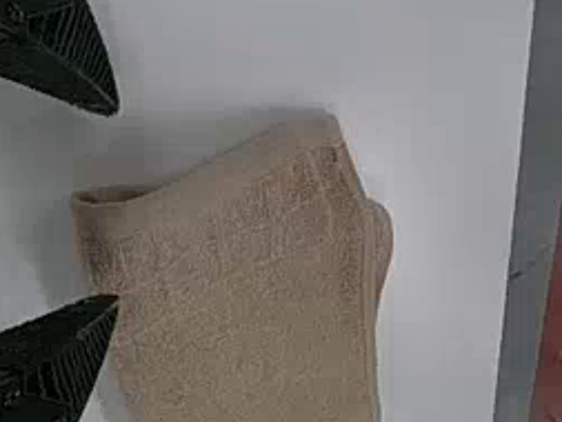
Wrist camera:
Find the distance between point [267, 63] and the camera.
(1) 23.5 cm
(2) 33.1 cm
1
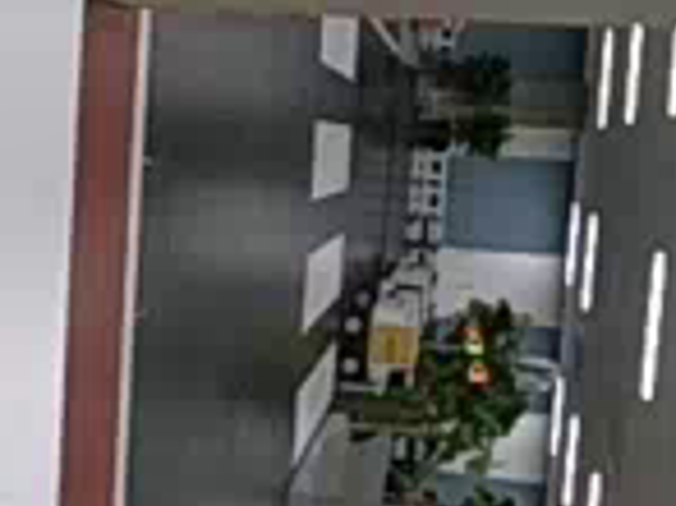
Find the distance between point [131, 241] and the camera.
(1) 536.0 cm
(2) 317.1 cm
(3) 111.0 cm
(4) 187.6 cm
2
